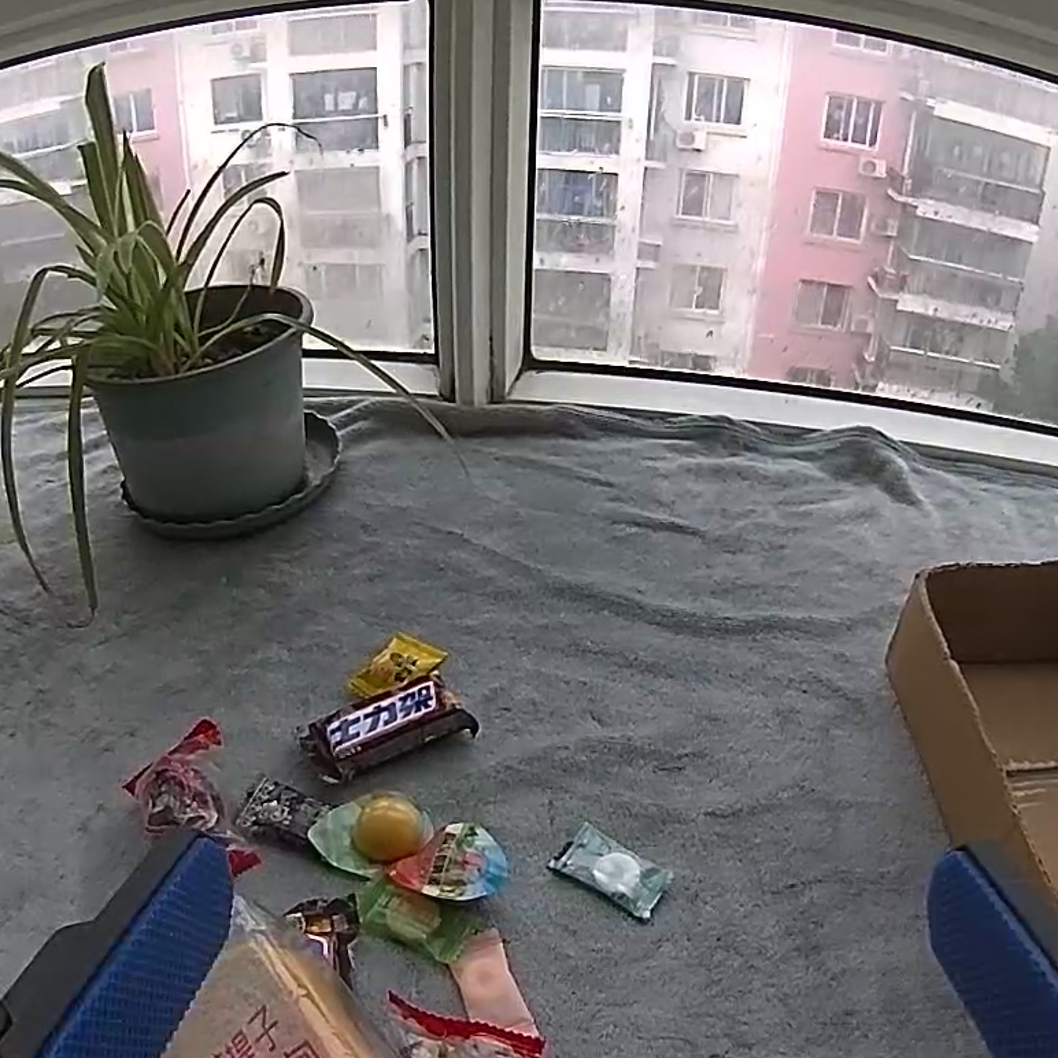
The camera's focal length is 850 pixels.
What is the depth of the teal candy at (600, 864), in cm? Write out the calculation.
Real size ≈ 4.7 cm
Endpoints: (563, 844), (662, 899)
Apparent size = sqrt((662 - 563)^2 + (899 - 844)^2) = 113 px
Depth = focal length * real size / apparent size = 850 * 4.7 / 113 = 35.4 cm
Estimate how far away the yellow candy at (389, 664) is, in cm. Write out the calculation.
Real size ≈ 5.1 cm
Endpoints: (348, 677), (442, 648)
Apparent size = sqrt((442 - 348)^2 + (677 - 648)^2) = 98 px
Depth = focal length * real size / apparent size = 850 * 5.1 / 98 = 44.2 cm
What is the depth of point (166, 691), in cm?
39.3
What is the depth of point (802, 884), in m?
0.328
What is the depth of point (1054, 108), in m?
0.453
